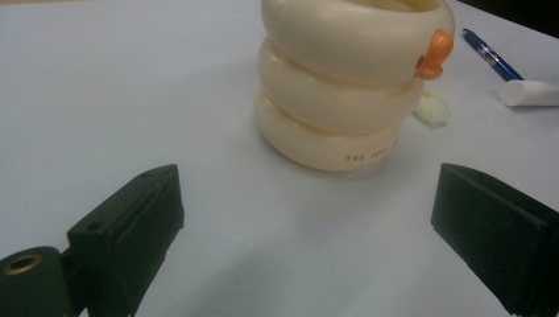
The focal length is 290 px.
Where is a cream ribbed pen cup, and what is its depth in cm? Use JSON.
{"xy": [352, 52], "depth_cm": 12.6}
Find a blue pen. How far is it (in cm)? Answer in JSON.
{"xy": [497, 62], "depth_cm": 33.1}
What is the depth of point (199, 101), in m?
0.22
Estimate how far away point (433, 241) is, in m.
0.17
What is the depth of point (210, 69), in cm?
25.5
